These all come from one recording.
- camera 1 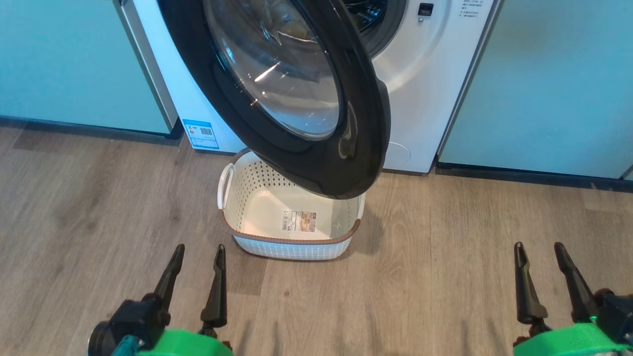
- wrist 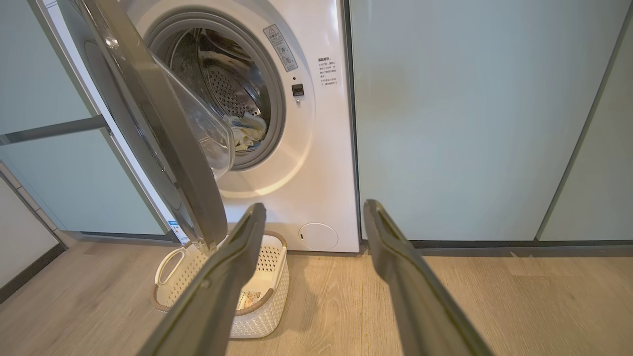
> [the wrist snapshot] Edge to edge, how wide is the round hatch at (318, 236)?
11.2 cm
